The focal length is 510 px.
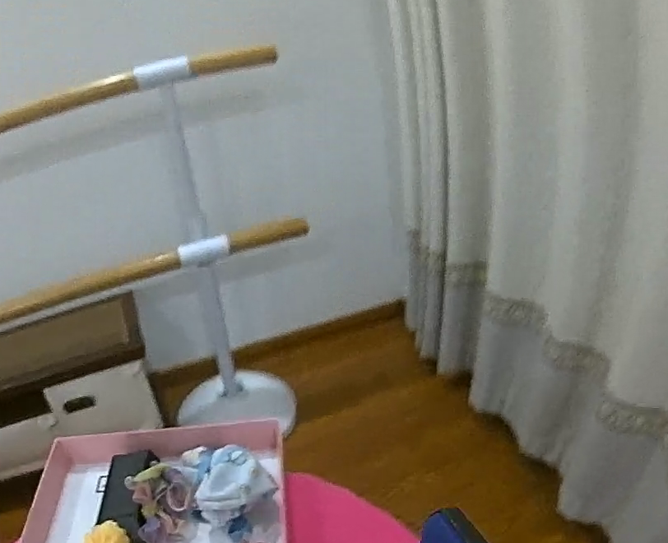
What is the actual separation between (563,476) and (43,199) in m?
1.610

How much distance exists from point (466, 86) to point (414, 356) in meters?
1.004

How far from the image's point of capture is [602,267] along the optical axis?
1017 mm

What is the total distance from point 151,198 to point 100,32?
495mm

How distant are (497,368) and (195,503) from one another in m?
1.120

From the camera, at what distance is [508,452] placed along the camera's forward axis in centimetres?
141.9

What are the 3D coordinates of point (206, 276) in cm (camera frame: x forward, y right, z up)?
(130.1, -33.2, -1.1)

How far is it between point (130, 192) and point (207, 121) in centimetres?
29.3

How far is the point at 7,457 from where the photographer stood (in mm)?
1159

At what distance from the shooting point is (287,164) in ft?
4.918

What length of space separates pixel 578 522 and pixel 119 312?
57.81 inches

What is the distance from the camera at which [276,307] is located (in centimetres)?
173.8

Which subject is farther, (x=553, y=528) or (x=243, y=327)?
(x=243, y=327)

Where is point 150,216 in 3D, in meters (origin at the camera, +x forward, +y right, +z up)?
(1.374, -0.508, 0.166)

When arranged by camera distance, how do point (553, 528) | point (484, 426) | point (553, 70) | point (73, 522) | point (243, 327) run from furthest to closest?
point (243, 327) → point (484, 426) → point (553, 528) → point (553, 70) → point (73, 522)

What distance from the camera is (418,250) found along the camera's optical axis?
66.27 inches

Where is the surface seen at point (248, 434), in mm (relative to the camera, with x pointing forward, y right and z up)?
(561, -97, -188)

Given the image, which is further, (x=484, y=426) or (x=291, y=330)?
(x=291, y=330)

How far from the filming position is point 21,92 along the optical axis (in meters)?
1.064

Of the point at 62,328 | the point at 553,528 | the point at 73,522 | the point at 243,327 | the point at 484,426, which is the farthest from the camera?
the point at 243,327

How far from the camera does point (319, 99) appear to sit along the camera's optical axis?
1443mm

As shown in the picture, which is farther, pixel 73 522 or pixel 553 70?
pixel 553 70

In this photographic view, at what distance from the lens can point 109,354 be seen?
1.231m
